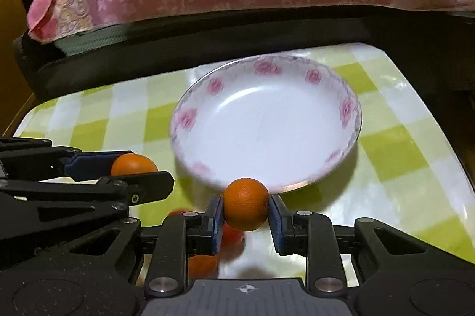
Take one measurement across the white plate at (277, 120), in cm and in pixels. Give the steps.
Real span ≈ 17.8 cm
Edge pixels: (170, 129), (361, 119)
Span in pixels = √((361 - 170)² + (129 - 119)²) = 191 px
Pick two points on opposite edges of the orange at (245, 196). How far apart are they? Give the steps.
Real span ≈ 2.7 cm
Edge pixels: (245, 178), (245, 230)
Span in pixels = 230 - 178 = 52 px
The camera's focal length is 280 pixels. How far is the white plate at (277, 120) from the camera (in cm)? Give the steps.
Distance from the camera = focal length · real span / span in pixels = 280 · 17.8 / 191 = 26.1 cm
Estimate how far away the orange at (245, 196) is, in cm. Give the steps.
Distance from the camera = focal length · real span / span in pixels = 280 · 2.7 / 52 = 14.5 cm
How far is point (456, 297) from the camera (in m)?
0.041
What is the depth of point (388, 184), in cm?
22.5
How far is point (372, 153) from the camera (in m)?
0.249
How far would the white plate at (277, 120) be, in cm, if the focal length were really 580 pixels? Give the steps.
Distance from the camera = focal length · real span / span in pixels = 580 · 17.8 / 191 = 54.1 cm
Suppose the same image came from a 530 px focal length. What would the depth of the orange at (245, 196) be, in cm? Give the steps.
Distance from the camera = focal length · real span / span in pixels = 530 · 2.7 / 52 = 27.5 cm
